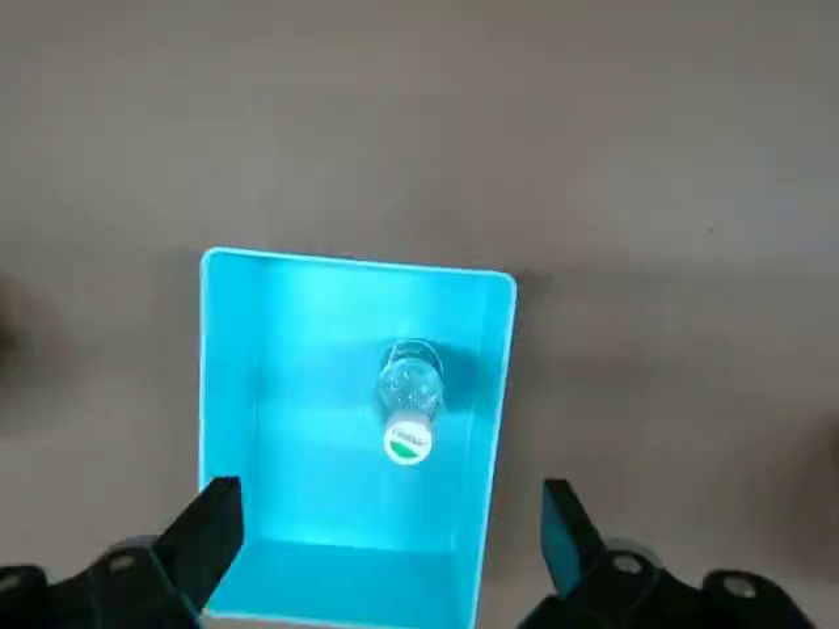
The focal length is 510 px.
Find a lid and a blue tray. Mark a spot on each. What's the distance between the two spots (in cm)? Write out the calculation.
Lid: pixel (409, 439), depth ~ 32.2 cm
Blue tray: pixel (362, 540), depth ~ 53.1 cm
Gap across the image ~ 16.4 cm
Depth gap = 53.1 - 32.2 = 20.9 cm
Distance = sqrt(gap across the image**2 + depth gap**2) = sqrt(16.4**2 + 20.9**2) = 26.6 cm
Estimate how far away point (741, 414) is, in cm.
50.0
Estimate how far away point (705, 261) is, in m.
0.472
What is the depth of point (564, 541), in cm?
11.2
